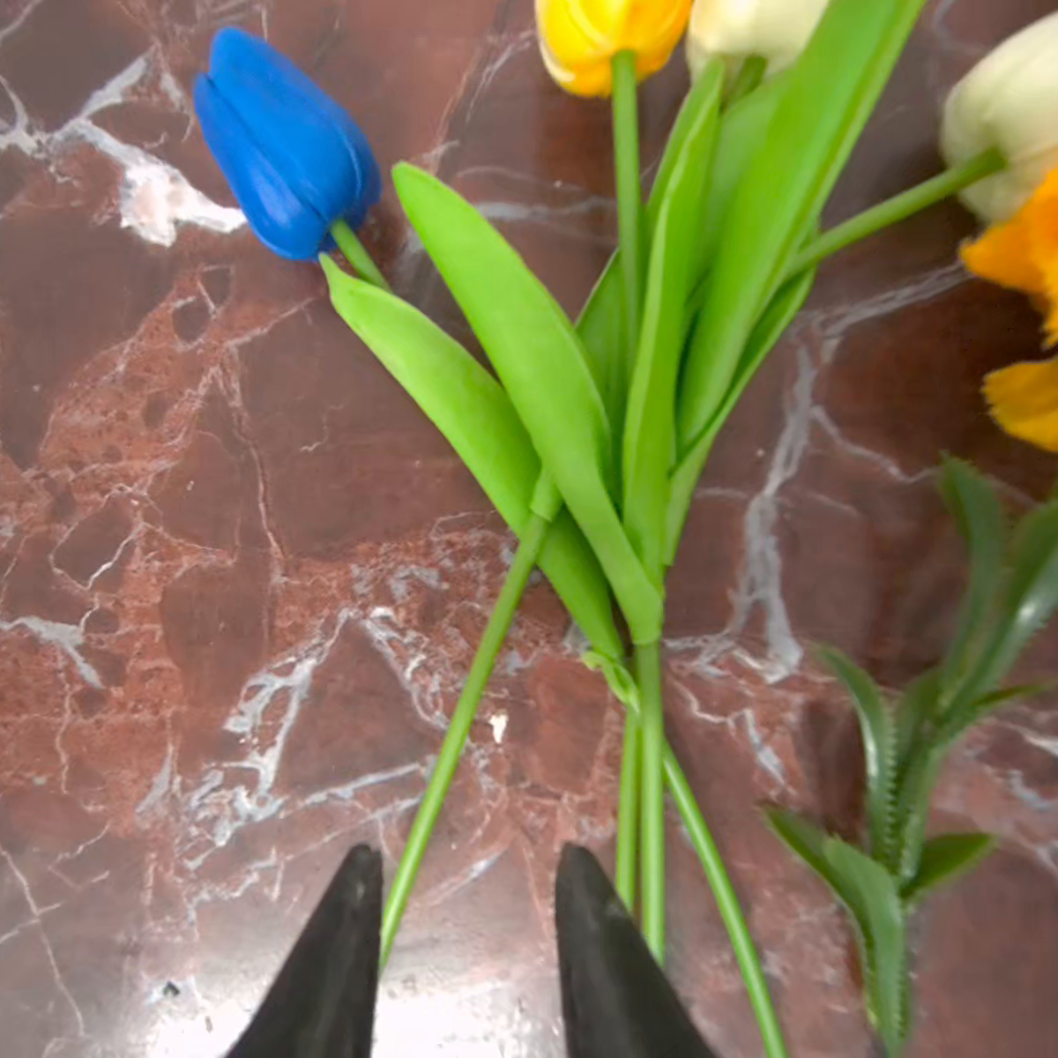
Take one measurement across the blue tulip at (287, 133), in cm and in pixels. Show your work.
Physical span ≈ 3.1 cm
Edges: (222, 169), (339, 106)
Span in pixels = √((339 - 222)² + (169 - 106)²) = 133 px
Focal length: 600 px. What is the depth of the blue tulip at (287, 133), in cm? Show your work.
Depth = focal length × physical span / span in pixels = 600 × 3.1 / 133 = 14.0 cm
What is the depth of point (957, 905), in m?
0.139
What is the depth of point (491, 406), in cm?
14.1
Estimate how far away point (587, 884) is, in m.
0.081
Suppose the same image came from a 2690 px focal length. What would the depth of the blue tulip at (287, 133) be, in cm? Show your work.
Depth = focal length × physical span / span in pixels = 2690 × 3.1 / 133 = 62.7 cm
